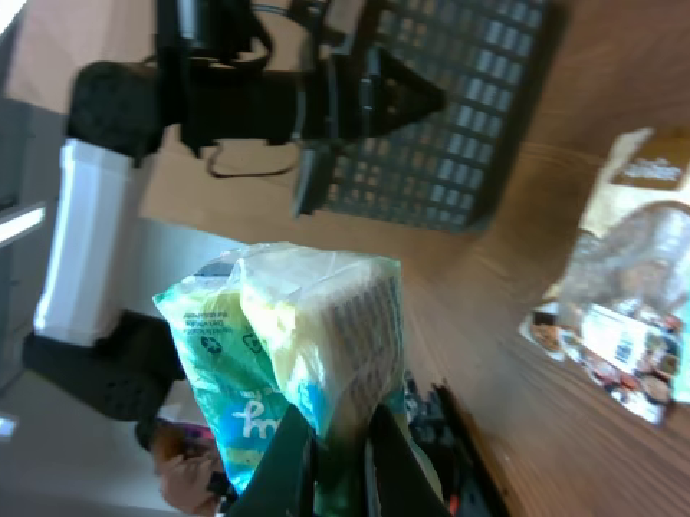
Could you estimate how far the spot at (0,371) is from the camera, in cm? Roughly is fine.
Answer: ~331 cm.
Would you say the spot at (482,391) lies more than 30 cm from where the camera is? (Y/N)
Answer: Y.
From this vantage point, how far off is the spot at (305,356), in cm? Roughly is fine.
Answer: ~8 cm.
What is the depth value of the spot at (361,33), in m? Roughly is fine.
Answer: ~0.56 m.
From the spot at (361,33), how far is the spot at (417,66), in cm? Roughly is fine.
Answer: ~8 cm.
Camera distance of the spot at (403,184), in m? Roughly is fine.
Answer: ~0.62 m.
